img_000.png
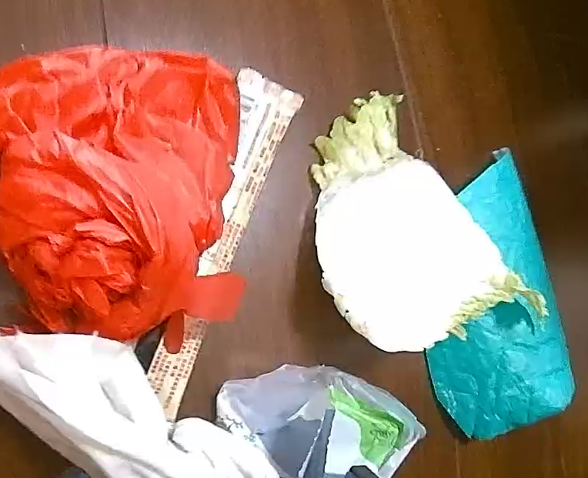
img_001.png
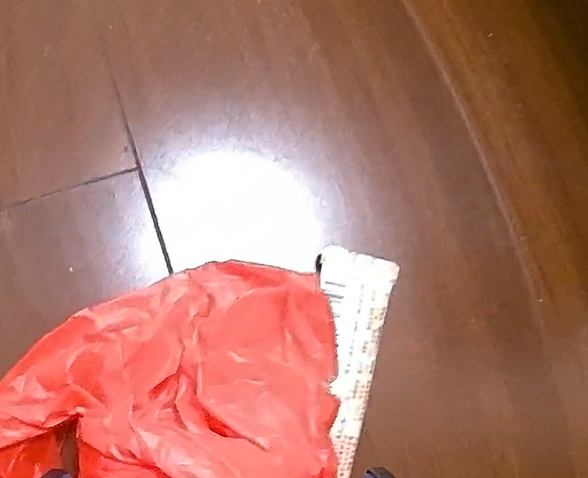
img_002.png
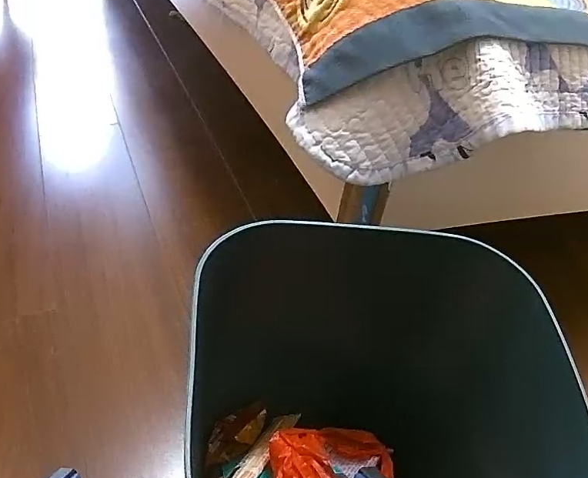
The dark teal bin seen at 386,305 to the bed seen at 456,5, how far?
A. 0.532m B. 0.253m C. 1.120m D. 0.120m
B.
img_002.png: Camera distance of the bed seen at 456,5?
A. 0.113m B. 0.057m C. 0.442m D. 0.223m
C.
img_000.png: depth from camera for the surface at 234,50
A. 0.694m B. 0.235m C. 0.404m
B.
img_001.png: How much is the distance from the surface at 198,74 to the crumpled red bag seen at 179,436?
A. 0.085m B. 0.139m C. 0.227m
B.
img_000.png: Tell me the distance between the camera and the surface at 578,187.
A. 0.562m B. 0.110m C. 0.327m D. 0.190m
C.
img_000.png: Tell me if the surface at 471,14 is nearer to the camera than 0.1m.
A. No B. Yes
A.
